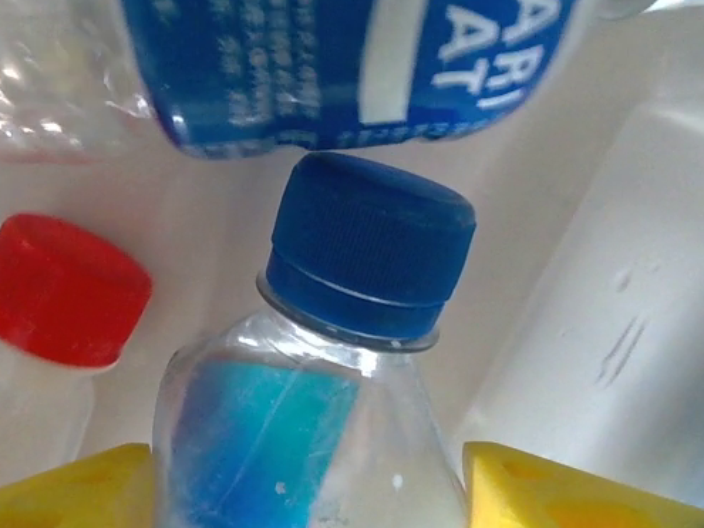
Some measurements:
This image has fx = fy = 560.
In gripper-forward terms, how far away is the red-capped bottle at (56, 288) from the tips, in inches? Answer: about 0.5 in
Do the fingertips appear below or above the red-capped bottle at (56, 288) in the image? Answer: below
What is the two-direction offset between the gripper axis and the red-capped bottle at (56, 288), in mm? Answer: left by 43 mm and up by 28 mm
